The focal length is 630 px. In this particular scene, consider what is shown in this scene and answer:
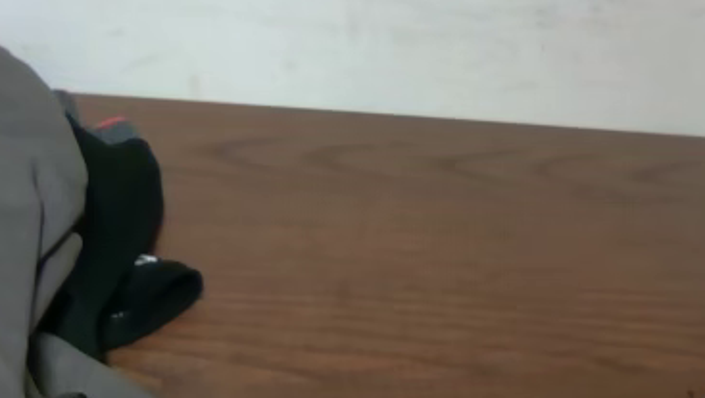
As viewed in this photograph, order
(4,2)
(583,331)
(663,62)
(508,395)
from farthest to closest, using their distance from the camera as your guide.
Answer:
(663,62)
(4,2)
(583,331)
(508,395)

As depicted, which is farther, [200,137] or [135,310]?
[200,137]

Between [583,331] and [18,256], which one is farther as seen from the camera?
[583,331]

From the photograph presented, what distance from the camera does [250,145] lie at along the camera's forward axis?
1.789ft

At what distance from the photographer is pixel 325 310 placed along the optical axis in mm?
373

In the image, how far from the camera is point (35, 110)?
39.8 centimetres

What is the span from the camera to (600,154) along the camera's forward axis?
0.61 metres

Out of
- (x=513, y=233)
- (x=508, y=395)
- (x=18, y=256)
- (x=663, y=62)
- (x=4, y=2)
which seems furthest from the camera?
(x=663, y=62)

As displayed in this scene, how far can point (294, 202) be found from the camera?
1.554 ft

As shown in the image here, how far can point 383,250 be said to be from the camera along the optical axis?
0.43 meters

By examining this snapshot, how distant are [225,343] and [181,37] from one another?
332 mm

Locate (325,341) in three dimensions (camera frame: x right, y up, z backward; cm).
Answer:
(-1.5, -8.0, -35.2)

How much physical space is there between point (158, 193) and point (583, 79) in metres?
0.44

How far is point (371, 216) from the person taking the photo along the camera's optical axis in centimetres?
47.0

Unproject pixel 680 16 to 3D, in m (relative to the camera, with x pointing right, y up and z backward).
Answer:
(0.333, 0.185, -0.608)

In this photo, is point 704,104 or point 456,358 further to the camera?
point 704,104

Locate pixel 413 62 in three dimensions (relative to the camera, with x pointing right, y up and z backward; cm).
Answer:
(6.1, 13.3, -60.7)

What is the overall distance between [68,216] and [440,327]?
21.5 centimetres

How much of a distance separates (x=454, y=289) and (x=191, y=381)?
0.17 m

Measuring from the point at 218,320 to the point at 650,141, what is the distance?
20.47 inches

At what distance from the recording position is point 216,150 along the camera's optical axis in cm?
52.7

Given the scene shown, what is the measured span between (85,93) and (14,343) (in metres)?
0.39

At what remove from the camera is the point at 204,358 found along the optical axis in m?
0.33
